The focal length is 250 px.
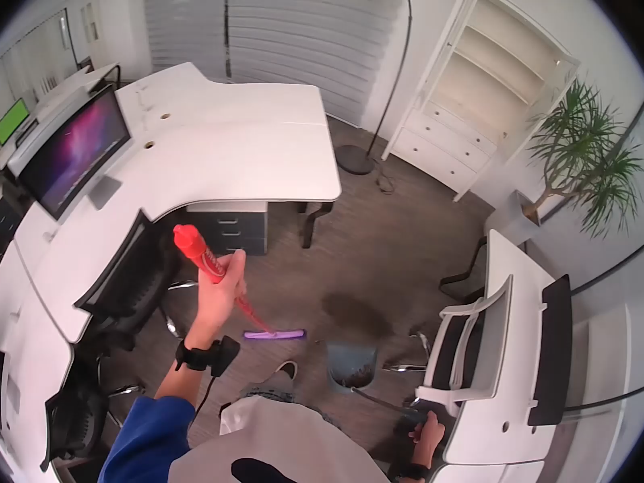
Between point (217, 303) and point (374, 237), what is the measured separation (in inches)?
64.81

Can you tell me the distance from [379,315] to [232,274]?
140.6 centimetres

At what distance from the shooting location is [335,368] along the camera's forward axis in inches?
42.28

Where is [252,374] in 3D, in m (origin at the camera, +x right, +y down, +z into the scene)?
(-0.393, 0.769, 1.244)

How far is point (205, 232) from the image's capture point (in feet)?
4.736

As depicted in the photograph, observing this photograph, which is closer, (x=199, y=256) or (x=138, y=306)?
(x=199, y=256)

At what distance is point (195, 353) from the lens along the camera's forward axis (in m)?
0.290

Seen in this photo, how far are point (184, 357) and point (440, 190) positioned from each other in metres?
2.309

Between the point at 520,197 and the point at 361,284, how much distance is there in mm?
1502

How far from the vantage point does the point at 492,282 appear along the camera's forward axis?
2.960ft

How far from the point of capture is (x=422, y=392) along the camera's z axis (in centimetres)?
88.3

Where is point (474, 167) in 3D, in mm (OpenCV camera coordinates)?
(1320, -648, 1782)

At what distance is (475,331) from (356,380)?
0.592 metres

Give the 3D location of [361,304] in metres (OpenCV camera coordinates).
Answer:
(0.257, 0.401, 1.540)

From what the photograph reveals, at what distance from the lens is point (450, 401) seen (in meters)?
0.747

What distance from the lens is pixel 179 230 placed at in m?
0.188

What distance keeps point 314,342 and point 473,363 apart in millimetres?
889

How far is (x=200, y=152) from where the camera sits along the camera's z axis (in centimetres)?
99.2

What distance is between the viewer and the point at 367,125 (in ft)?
7.698
